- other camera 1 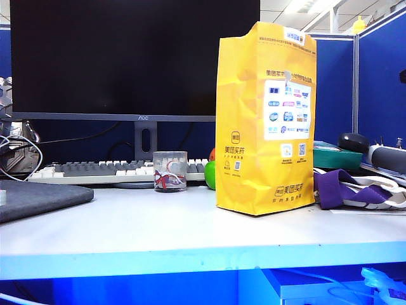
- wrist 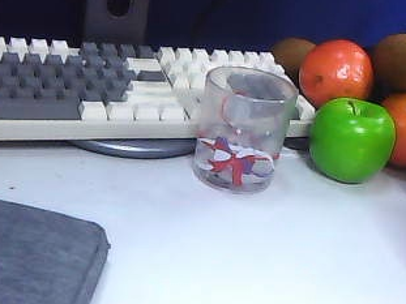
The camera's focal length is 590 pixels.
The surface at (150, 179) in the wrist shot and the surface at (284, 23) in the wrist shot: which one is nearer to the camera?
surface at (150, 179) in the wrist shot
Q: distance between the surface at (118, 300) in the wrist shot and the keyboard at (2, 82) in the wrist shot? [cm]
24
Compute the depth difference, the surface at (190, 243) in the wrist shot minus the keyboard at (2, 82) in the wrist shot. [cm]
-8
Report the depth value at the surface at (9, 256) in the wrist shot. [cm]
34
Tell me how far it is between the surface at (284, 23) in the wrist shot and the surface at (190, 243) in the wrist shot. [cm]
39
